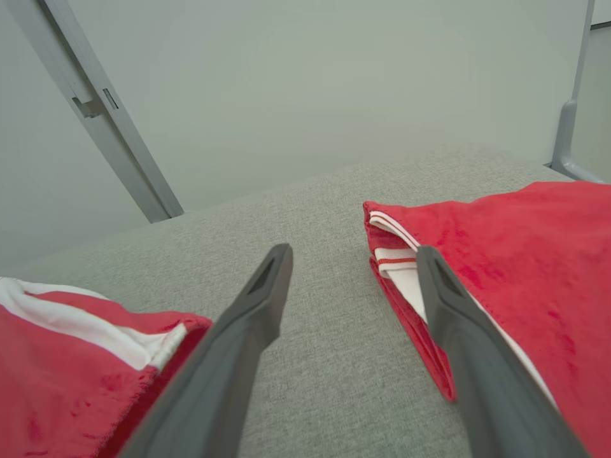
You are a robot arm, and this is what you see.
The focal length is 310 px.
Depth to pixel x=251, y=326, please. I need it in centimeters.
7.7 centimeters
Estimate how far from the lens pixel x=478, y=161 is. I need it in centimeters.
32.9 centimeters
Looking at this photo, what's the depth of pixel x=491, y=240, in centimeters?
17.4 centimeters
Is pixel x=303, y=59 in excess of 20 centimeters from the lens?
Yes
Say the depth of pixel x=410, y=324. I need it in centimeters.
17.3 centimeters
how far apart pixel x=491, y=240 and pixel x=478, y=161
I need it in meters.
0.194 meters
